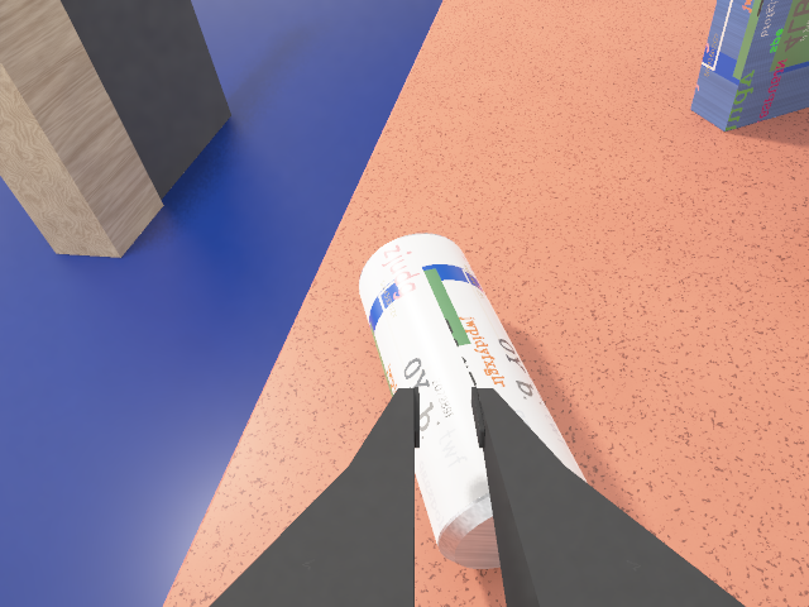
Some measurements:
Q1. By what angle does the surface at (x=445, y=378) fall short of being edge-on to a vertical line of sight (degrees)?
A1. 73 deg

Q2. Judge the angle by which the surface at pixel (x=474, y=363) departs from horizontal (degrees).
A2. 8 deg

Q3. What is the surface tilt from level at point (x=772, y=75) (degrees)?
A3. 90 deg

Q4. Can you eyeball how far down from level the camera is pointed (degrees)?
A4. 45 deg

